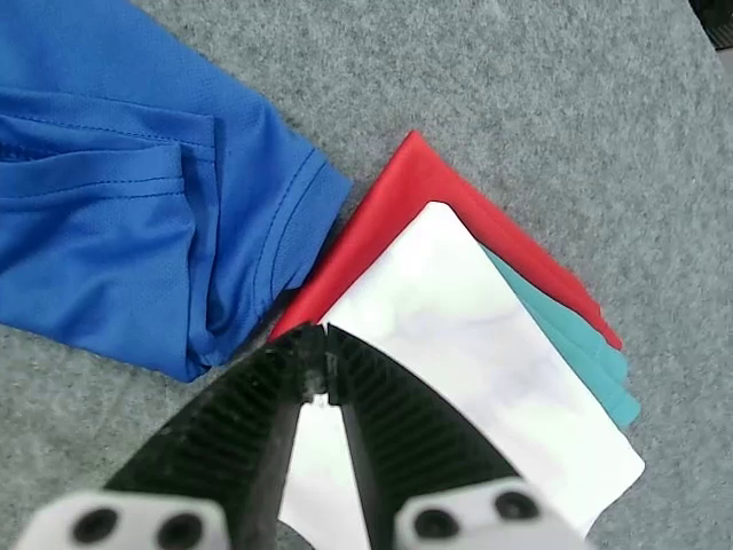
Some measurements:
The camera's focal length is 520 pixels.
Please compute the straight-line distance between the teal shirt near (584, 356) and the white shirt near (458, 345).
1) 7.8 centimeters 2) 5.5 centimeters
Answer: 1
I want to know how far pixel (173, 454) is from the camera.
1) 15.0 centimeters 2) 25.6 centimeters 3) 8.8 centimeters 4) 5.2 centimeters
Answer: 3
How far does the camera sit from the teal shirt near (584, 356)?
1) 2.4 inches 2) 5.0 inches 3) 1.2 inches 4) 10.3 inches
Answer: 4
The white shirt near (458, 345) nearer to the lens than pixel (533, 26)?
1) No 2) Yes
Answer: 2
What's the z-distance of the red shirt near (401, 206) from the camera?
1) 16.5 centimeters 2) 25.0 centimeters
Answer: 2
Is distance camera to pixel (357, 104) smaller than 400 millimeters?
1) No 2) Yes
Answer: 2
